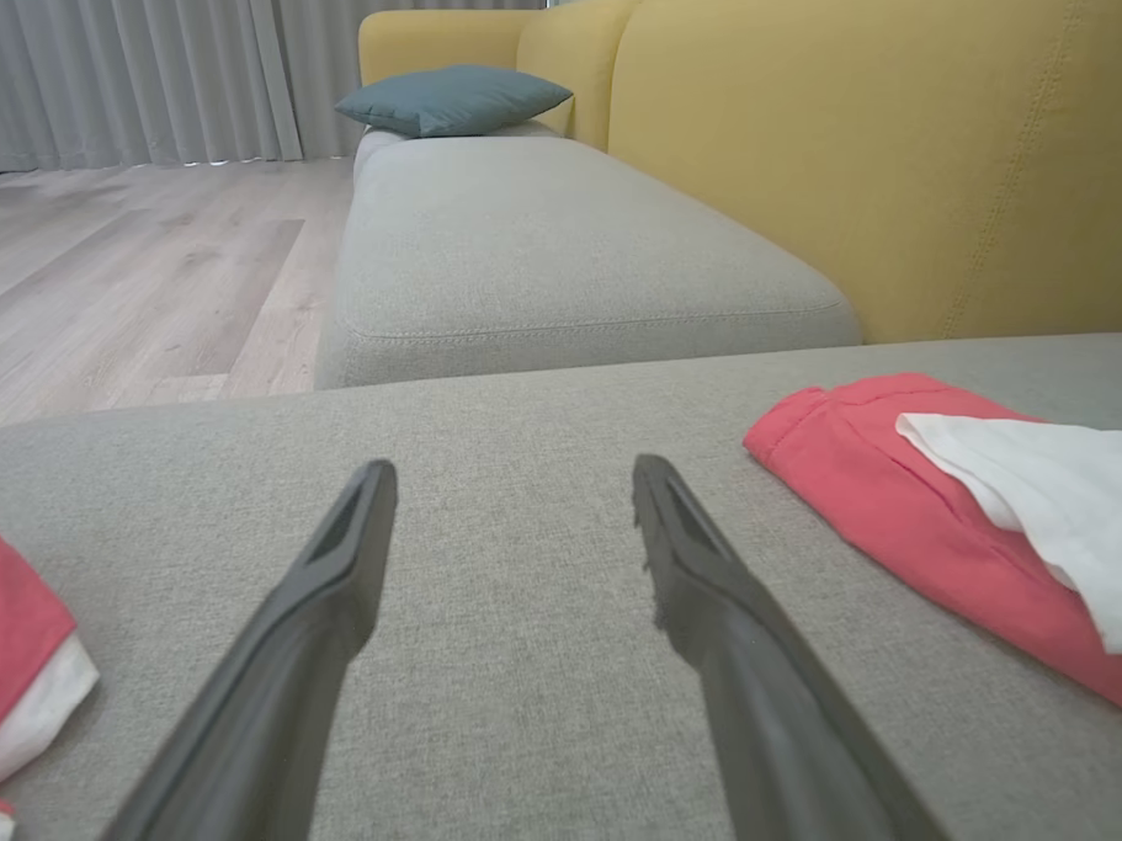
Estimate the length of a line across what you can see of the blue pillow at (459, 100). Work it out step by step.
True size ≈ 65.6 cm
Edge pixels: (336, 106), (571, 95)
Apparent size = √((571 - 336)² + (106 - 95)²) = 235 px
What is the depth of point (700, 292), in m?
0.593
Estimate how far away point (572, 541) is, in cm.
24.8
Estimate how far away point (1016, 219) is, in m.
0.522
